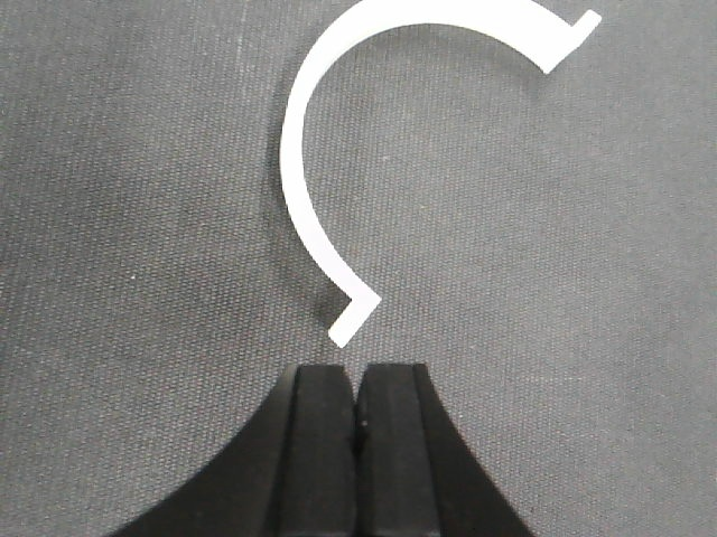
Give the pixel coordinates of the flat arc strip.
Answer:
(294, 167)

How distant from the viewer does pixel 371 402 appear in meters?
0.094

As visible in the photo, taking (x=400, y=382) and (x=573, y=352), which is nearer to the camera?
(x=400, y=382)

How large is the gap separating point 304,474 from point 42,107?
0.197 m

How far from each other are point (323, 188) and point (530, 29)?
0.421ft

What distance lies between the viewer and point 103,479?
205 mm

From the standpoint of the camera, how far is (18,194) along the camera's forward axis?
0.698 feet

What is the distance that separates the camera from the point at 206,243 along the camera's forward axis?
0.226 meters

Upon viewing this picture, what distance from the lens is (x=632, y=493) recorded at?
0.255m

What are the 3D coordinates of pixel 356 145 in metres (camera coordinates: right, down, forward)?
(0.006, -0.043, 0.244)

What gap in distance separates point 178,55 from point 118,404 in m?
0.141

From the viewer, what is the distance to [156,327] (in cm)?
21.8

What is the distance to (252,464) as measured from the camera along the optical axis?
0.078 meters

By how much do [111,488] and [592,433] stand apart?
7.99 inches

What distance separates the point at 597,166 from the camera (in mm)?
271

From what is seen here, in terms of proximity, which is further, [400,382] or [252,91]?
[252,91]

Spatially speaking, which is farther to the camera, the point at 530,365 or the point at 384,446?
the point at 530,365

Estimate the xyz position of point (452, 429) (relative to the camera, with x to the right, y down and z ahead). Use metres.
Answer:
(0.018, 0.030, 0.091)
